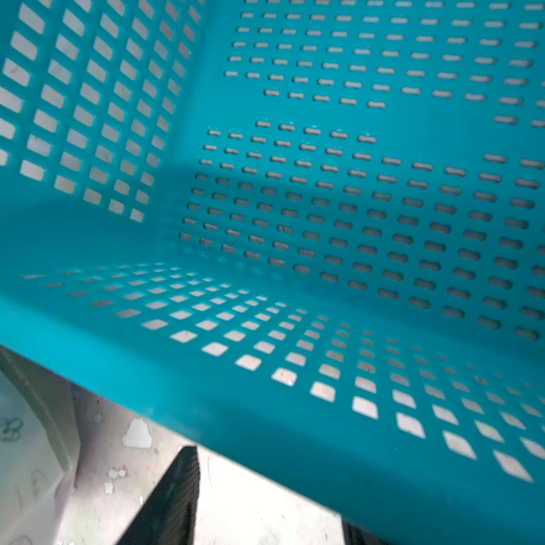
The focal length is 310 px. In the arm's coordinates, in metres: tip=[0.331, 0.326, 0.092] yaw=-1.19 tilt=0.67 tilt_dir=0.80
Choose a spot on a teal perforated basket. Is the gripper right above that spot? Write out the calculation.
Teal perforated basket: pixel (326, 225)
Spot straight below the gripper: (298, 408)
Gap right in the picture ~ 0.017 m
Gap up in the picture ~ 0.087 m
Picture right, in the arm's axes = (cos(yaw), sin(yaw)) = (cos(-1.19), sin(-1.19)) = (0.372, -0.928)
Picture up, in the arm's axes = (-sin(yaw), cos(yaw)) = (0.928, 0.372)
Move = gap right * picture right + gap up * picture up = 0.017 * (0.372, -0.928) + 0.087 * (0.928, 0.372) = (0.087, 0.017) m
Target = tip + move = (0.331, 0.326) + (0.087, 0.017) = (0.418, 0.343) m
Distance to move = sqrt(0.087**2 + 0.017**2) = 0.089 m
Lined up (within 0.02 m)? 0.089 >= 0.02, so no
